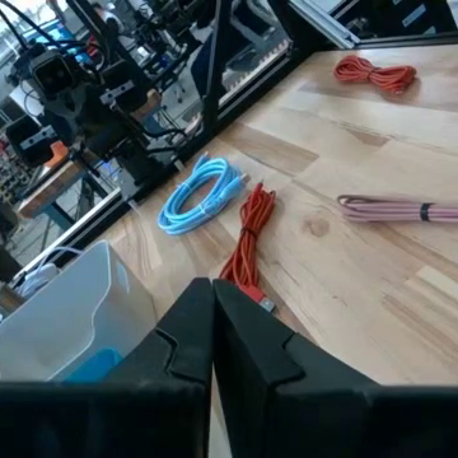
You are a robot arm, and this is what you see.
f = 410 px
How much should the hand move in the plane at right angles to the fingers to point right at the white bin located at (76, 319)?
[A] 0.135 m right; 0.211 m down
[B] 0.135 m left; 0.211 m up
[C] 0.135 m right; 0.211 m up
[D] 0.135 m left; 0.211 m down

[D] 0.135 m left; 0.211 m down

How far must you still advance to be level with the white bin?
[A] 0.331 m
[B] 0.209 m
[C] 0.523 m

[A] 0.331 m

